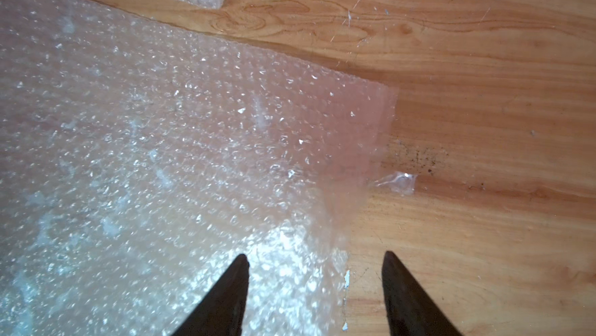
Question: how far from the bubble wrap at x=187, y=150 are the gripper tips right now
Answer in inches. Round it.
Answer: roughly 5 in

